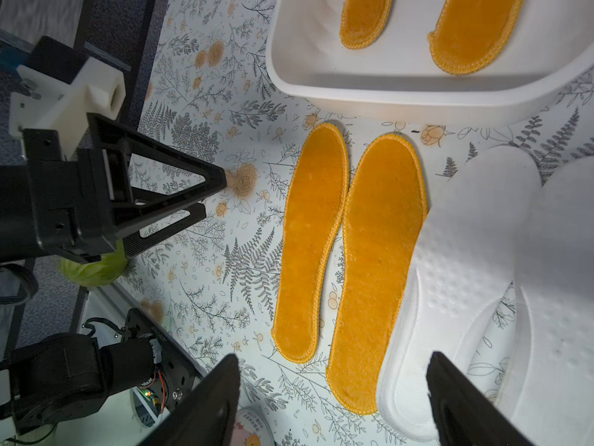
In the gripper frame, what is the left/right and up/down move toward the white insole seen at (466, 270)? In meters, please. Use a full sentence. To center the white insole seen at (466, 270) on the tool axis, the gripper moves 0.104 meters right and 0.028 meters down.
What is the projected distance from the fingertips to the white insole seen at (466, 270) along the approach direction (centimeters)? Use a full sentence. The axial distance from the jaws to the white insole seen at (466, 270) is 9.7 centimeters.
